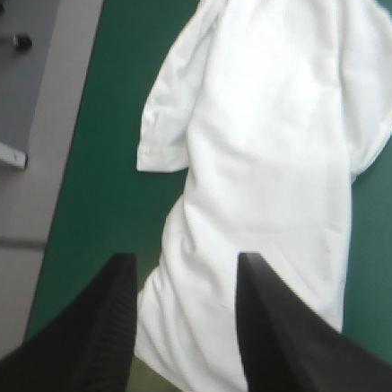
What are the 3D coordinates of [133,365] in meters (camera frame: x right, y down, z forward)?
(-0.056, 0.150, 0.407)

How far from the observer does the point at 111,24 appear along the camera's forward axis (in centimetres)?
51.5

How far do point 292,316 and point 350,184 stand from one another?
0.976 ft

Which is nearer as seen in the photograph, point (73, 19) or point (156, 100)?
point (156, 100)

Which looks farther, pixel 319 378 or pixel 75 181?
pixel 75 181

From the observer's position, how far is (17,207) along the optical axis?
132.8 centimetres

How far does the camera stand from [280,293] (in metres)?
0.095

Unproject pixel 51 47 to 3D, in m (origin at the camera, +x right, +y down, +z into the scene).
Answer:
(-0.493, -0.509, 1.481)

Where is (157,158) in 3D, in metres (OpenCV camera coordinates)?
(-0.039, -0.038, 0.443)

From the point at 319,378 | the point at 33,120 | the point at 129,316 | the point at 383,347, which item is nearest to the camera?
the point at 319,378

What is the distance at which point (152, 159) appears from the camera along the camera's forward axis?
44.4 centimetres

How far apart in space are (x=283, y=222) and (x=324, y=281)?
0.054 metres

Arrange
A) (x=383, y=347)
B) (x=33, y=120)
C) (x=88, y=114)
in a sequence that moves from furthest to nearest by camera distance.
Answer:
(x=33, y=120)
(x=88, y=114)
(x=383, y=347)

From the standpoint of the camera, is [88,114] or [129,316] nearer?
[129,316]

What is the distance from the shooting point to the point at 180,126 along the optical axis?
43.9 centimetres

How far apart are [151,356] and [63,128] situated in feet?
3.589

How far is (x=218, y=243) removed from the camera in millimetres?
369

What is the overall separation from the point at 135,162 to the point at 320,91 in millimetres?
195

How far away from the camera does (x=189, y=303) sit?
1.198ft

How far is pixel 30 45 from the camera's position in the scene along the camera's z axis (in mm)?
1540

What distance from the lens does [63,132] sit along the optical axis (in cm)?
135.8

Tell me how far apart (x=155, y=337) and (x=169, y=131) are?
19.3cm
